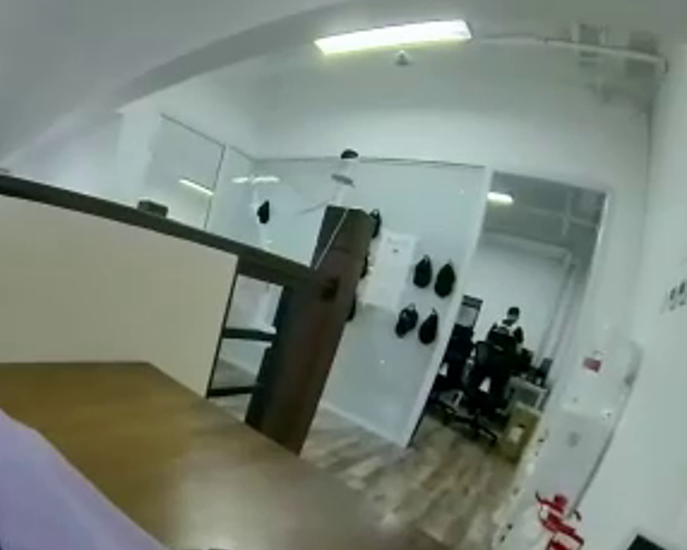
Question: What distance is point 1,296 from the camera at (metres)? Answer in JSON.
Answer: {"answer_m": 0.36}

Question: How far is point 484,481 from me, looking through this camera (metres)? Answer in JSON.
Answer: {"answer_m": 2.76}

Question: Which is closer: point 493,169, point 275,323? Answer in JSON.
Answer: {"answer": "point 275,323"}

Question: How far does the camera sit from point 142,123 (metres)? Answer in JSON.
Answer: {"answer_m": 2.99}

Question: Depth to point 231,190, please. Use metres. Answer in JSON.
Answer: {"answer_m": 4.03}

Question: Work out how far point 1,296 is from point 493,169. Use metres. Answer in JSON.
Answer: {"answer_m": 3.33}

